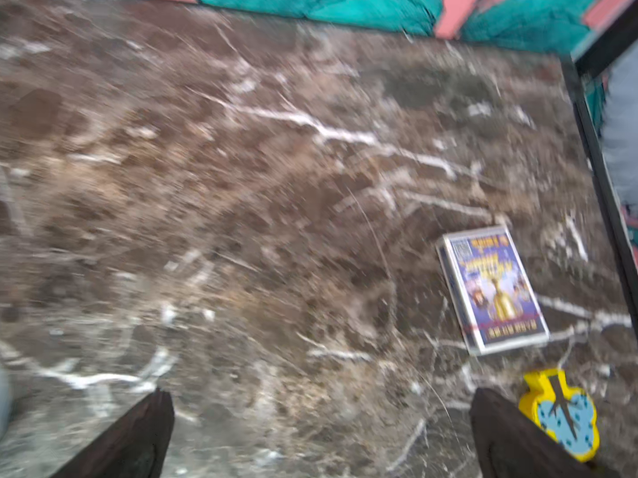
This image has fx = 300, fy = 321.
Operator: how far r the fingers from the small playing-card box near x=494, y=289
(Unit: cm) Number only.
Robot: 20.3
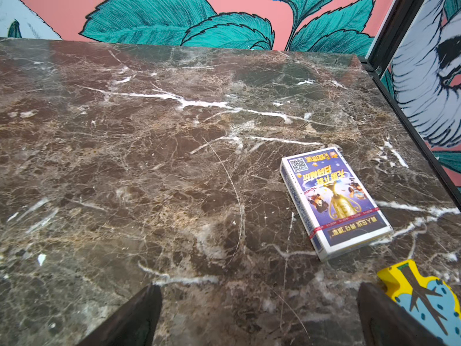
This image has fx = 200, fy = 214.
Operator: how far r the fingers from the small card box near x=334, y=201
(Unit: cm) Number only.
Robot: 10.3
